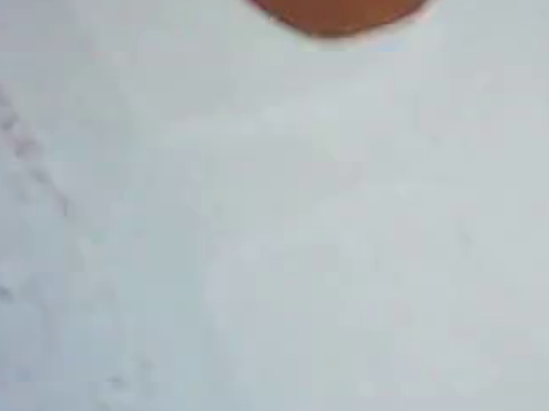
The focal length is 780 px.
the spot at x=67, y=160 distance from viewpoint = 7.9 inches.
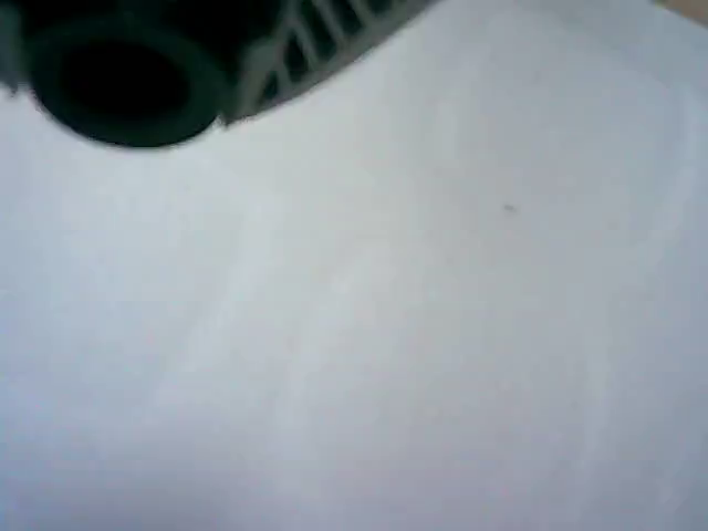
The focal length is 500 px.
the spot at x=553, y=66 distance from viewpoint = 7.1 inches.
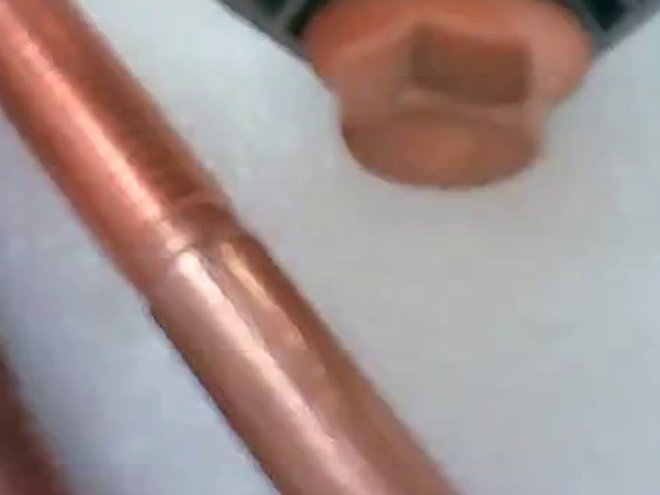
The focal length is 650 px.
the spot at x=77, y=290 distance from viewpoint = 4.8 inches.
